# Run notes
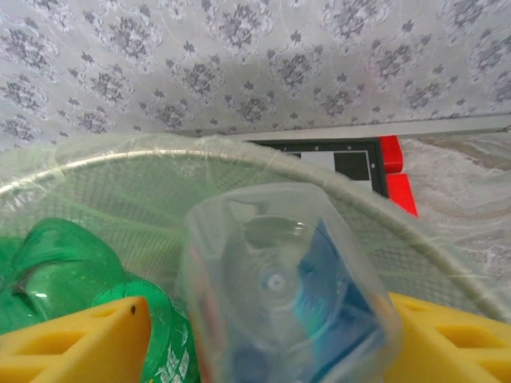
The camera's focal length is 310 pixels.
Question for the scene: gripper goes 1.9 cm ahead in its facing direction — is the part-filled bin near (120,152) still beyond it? Yes
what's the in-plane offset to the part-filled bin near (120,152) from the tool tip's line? Left by 5.2 cm / up by 3.5 cm
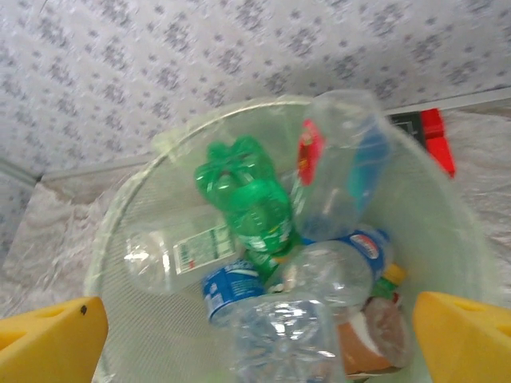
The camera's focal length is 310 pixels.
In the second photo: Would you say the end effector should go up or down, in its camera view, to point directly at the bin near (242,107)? Up
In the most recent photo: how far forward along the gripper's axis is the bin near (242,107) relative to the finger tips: Approximately 20.5 cm
